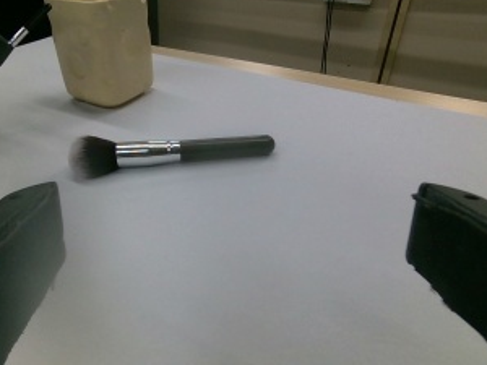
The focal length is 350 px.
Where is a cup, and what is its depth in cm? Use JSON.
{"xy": [98, 15], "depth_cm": 32.4}
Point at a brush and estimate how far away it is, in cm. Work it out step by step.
Pixel: (101, 156)
Edge pixels: (70, 157), (266, 155)
Apparent size = √((266 − 70)² + (157 − 155)²) = 196 px
True size ≈ 15.9 cm
Distance from the camera = focal length × true size ÷ apparent size = 350 × 15.9 ÷ 196 = 28.4 cm
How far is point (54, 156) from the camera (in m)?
0.306
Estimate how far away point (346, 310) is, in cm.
17.8
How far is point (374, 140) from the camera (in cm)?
31.5
